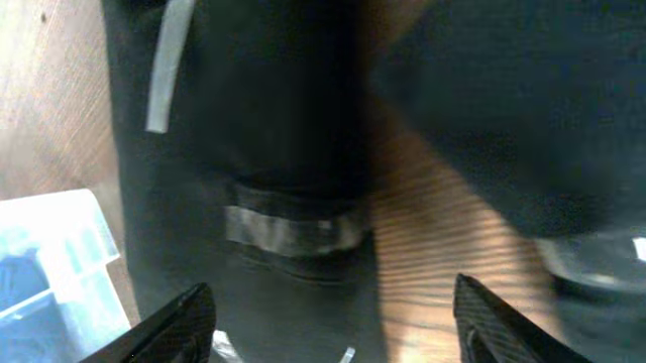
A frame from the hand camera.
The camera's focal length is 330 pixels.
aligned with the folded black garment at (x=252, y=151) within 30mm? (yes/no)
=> No
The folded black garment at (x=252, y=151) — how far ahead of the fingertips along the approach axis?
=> 0.026m
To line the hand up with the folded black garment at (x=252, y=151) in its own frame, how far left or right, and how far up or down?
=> Left by 0.021m; up by 0.036m
